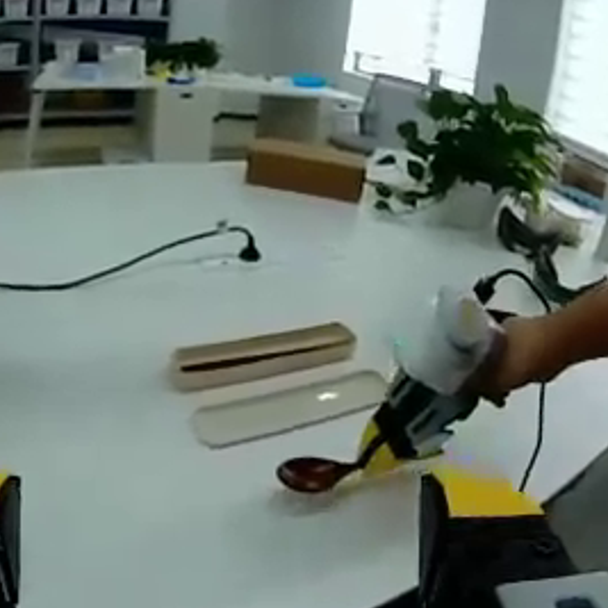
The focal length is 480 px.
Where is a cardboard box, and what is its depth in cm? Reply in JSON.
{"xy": [285, 165], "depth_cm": 120.1}
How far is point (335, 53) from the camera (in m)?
4.83
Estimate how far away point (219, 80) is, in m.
3.63
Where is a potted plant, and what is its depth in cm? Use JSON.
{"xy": [488, 151], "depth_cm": 104.3}
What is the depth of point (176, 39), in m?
5.67
